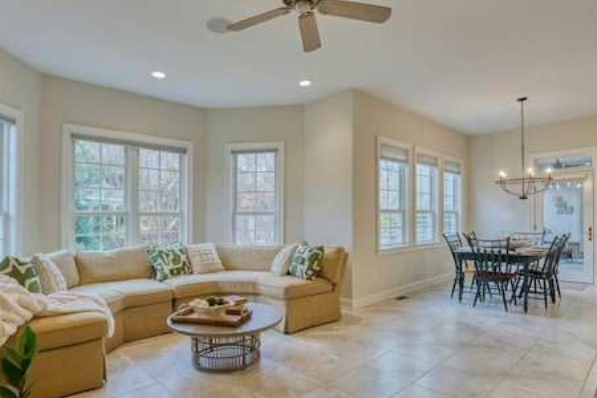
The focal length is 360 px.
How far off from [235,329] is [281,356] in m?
0.70

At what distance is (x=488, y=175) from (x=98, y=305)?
23.4 feet

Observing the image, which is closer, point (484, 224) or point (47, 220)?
point (47, 220)

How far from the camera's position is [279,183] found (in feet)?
17.6

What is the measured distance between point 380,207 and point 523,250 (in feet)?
6.42

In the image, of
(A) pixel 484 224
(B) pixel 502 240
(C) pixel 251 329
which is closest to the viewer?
(C) pixel 251 329

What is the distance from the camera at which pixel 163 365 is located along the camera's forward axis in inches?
116

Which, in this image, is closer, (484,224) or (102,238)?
(102,238)

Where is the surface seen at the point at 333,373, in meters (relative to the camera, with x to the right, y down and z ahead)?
(0.27, 1.38, 2.84)

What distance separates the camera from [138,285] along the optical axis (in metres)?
3.75

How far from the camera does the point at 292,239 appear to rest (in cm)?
529

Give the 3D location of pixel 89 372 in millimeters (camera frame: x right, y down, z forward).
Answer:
(-1523, 1262, 2542)

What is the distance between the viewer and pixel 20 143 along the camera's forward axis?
3676mm

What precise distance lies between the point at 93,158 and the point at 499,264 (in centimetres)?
545

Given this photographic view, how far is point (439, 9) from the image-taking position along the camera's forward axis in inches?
117

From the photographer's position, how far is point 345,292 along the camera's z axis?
15.8 feet

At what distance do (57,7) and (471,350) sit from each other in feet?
14.9

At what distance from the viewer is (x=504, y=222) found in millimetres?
7131

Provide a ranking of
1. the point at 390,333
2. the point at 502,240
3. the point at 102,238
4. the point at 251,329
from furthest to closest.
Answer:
the point at 502,240, the point at 102,238, the point at 390,333, the point at 251,329

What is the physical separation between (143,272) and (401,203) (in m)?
3.90

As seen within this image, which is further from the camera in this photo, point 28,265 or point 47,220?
point 47,220

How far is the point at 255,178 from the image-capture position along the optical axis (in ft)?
17.9

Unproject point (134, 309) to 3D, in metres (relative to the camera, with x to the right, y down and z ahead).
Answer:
(-1.65, 1.12, 3.54)
